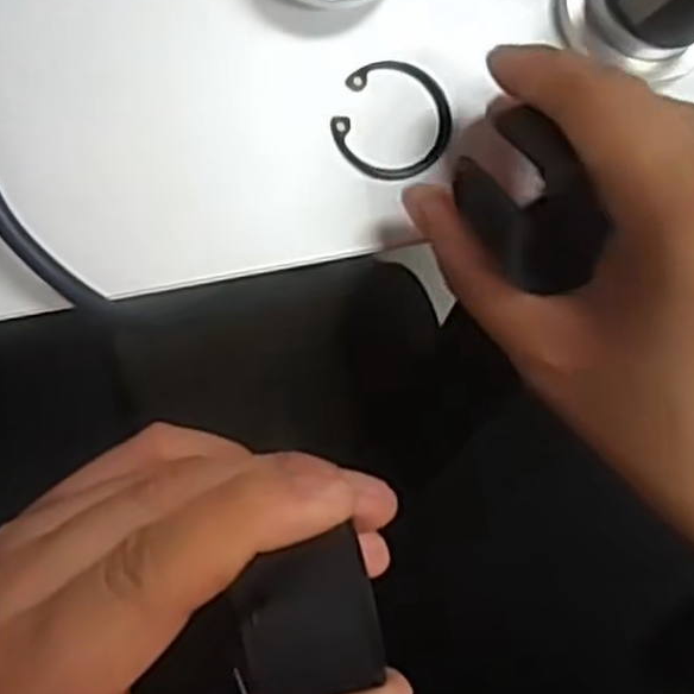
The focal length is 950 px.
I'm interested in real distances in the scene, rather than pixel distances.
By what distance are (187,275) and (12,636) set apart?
11.2cm

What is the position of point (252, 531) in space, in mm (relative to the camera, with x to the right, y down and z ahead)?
(-20, 37, 198)

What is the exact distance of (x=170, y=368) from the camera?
850 millimetres

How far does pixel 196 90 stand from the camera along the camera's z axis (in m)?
0.28

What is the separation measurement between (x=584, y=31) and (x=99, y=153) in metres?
0.15

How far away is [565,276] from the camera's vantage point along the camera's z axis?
23.2 cm

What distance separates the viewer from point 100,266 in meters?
0.27

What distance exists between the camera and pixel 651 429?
22.1cm

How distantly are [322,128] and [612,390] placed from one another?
0.12m

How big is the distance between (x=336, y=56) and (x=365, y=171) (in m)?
0.04

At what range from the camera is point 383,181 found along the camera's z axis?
281 millimetres

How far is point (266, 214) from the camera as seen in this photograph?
0.920 feet

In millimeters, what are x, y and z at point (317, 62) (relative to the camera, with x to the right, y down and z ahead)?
(-9, -87, 280)

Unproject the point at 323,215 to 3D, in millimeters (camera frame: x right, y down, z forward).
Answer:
(-7, -40, 280)

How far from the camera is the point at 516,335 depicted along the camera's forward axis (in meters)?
0.24

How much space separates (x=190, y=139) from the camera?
0.28m

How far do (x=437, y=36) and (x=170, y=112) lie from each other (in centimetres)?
8.5

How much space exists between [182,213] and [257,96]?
42 mm
